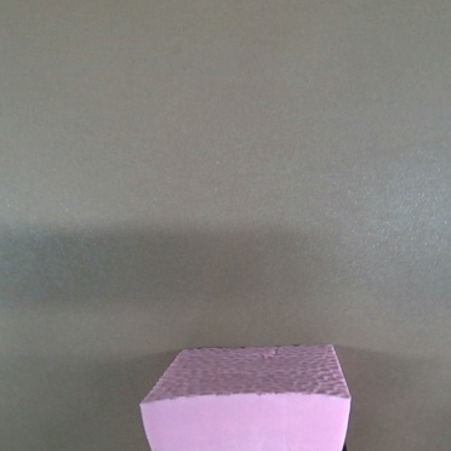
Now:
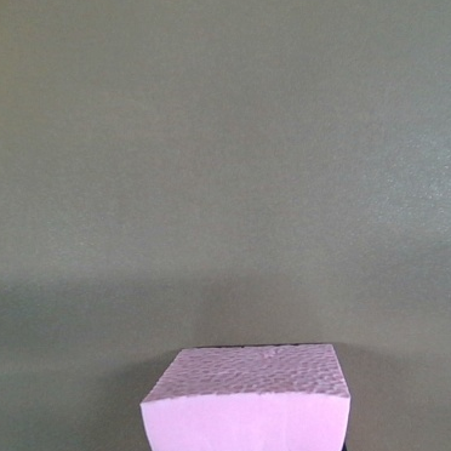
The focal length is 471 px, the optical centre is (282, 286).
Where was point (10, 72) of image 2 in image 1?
out of view
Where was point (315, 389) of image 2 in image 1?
moved
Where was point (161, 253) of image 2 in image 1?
out of view
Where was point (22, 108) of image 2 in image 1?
out of view
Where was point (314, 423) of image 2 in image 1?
moved
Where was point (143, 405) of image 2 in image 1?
moved
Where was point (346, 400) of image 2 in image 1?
moved
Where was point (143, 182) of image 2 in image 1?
out of view
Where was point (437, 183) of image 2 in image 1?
out of view
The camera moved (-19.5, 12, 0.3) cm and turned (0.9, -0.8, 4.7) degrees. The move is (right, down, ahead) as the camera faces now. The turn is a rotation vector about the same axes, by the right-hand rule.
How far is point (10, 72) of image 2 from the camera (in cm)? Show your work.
In image 1: out of view, so can't triangulate
Estimated depth ≈ 18.6 cm
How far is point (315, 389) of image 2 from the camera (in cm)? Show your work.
In image 1: it moved, so can't triangulate
Estimated depth ≈ 13.0 cm
